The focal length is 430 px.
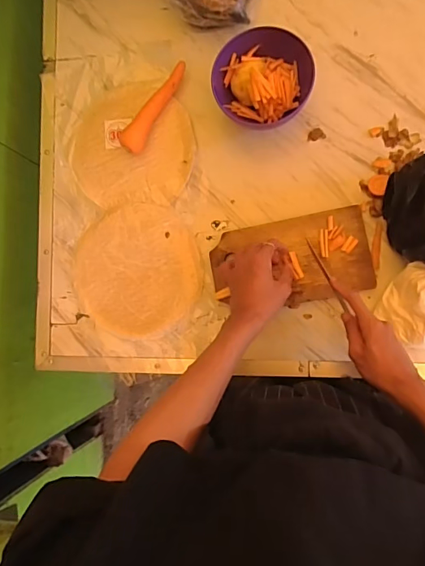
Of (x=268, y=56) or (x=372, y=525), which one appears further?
(x=268, y=56)

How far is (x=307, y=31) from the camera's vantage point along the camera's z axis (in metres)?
0.707

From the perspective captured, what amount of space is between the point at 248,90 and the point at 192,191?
17.8 centimetres

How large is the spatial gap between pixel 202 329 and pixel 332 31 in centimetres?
53.5

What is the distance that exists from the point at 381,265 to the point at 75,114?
1.903 feet

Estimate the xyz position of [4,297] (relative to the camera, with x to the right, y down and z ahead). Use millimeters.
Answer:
(-388, 28, 797)

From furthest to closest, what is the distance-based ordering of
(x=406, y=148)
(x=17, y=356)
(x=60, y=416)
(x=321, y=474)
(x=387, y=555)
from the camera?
(x=60, y=416) > (x=17, y=356) > (x=406, y=148) > (x=321, y=474) > (x=387, y=555)

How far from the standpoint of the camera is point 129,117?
741 mm

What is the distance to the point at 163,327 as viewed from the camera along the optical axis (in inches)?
27.79

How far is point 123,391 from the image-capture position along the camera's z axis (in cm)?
135.6

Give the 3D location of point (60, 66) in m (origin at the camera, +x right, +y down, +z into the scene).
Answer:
(-0.272, -0.386, 0.763)

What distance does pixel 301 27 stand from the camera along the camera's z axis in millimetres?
708

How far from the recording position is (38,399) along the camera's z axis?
0.914 metres

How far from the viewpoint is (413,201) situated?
573 mm

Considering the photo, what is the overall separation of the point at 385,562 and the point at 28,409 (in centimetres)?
79.0

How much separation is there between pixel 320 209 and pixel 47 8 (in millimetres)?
618

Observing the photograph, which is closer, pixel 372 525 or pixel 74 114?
pixel 372 525

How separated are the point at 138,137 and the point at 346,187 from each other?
0.351m

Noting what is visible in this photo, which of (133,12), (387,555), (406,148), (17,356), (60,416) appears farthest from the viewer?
(60,416)

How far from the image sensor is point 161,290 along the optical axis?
706 mm

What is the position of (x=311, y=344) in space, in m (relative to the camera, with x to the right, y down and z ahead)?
(0.156, 0.098, 0.676)

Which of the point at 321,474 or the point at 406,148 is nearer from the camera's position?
the point at 321,474

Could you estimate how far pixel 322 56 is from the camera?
0.699 metres
